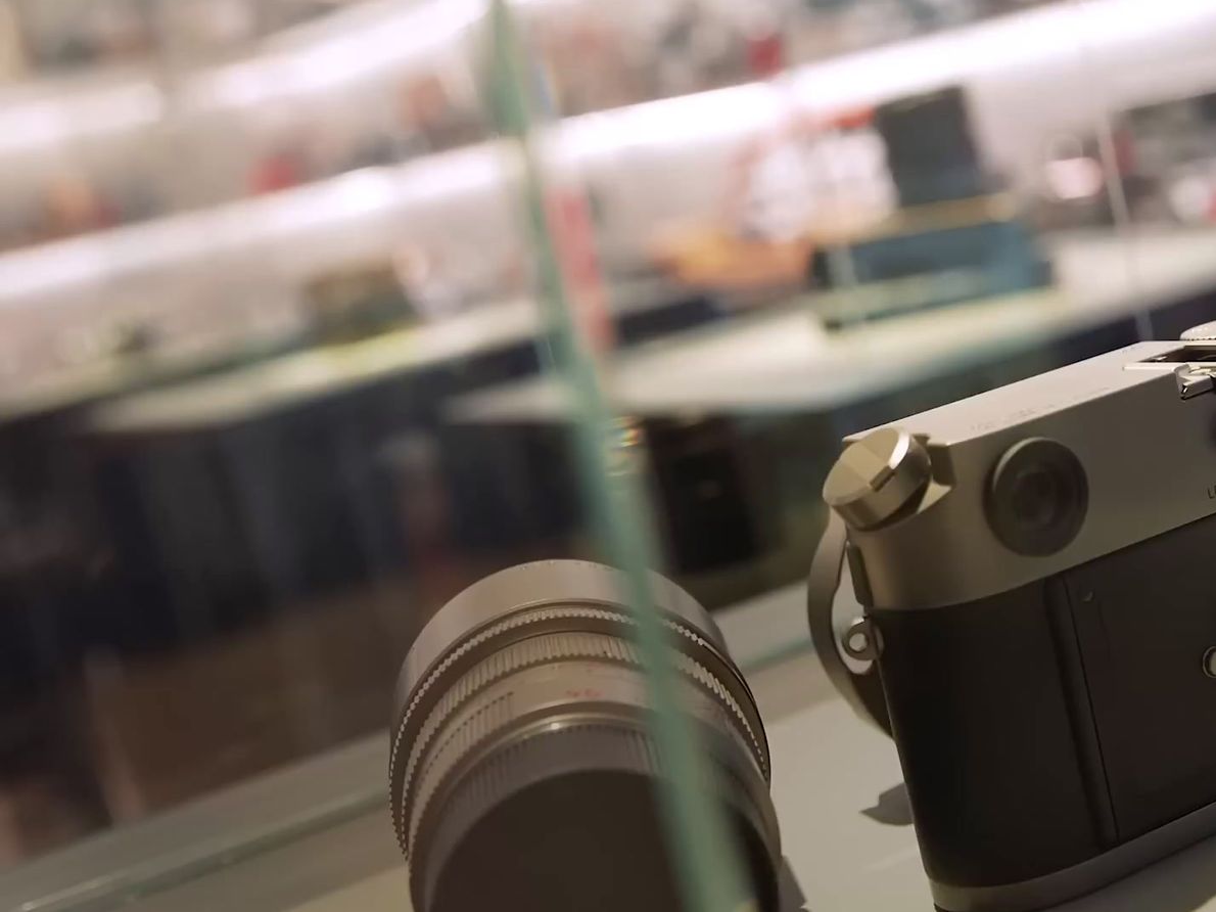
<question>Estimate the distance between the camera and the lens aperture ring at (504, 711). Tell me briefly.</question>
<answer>The depth is 347 millimeters.</answer>
